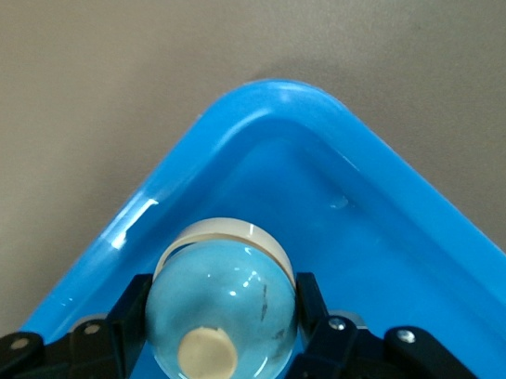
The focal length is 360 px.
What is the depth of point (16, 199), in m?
0.18
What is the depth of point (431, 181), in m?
0.17
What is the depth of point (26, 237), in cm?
18.6
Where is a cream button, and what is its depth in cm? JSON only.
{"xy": [208, 355], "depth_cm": 11.5}
